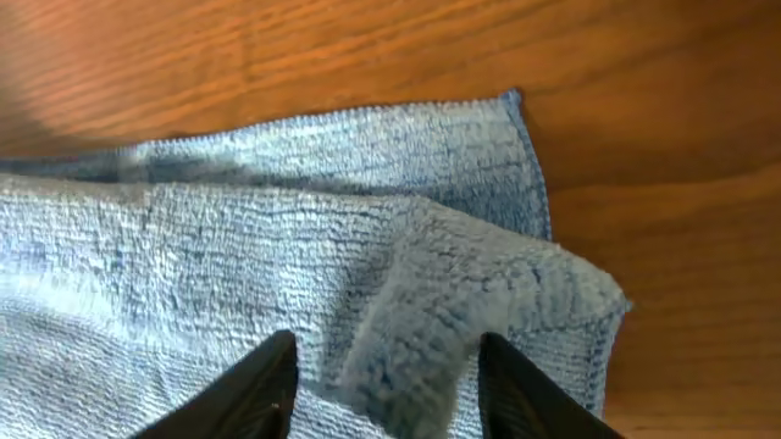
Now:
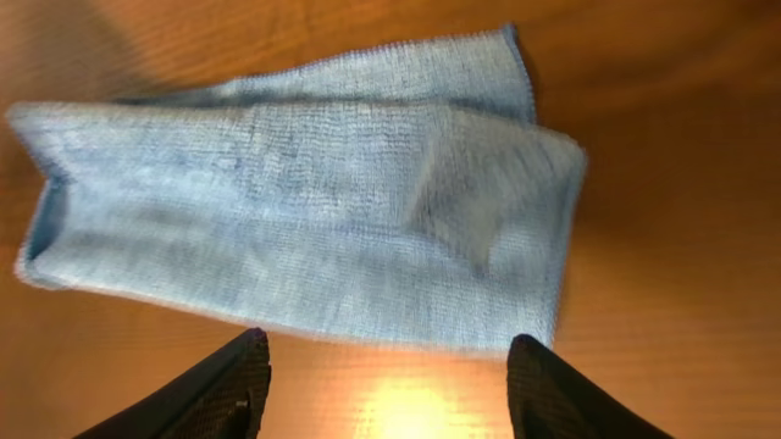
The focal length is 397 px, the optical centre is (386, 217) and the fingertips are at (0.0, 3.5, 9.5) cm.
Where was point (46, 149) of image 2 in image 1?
out of view
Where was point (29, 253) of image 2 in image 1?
out of view
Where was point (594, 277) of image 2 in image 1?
out of view
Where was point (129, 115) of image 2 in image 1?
out of view
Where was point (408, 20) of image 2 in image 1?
[376, 72]
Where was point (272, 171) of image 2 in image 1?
[165, 275]
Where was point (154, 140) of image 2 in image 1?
[9, 221]
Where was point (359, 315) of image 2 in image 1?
out of view
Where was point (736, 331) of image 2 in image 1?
out of view
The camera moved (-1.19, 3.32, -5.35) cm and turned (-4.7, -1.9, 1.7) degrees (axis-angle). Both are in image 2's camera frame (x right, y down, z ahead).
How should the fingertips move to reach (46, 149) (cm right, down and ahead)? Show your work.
Same point in image 1: out of view, so can't triangulate
Depth ≈ 22.4 cm
Right of the camera ≈ -19.4 cm
Down from the camera ≈ -3.9 cm
Offset = (right, down, depth) - fingertips = (-19.4, -3.9, 22.4) - (0.0, 3.5, 9.5) = (-19.4, -7.4, 12.9) cm
Between the fingers? no
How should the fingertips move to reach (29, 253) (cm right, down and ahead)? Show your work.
Same point in image 1: out of view, so can't triangulate
Depth ≈ 23.9 cm
Right of the camera ≈ -21.8 cm
Down from the camera ≈ 2.1 cm
Offset = (right, down, depth) - fingertips = (-21.8, 2.1, 23.9) - (0.0, 3.5, 9.5) = (-21.8, -1.4, 14.4) cm
Between the fingers? no
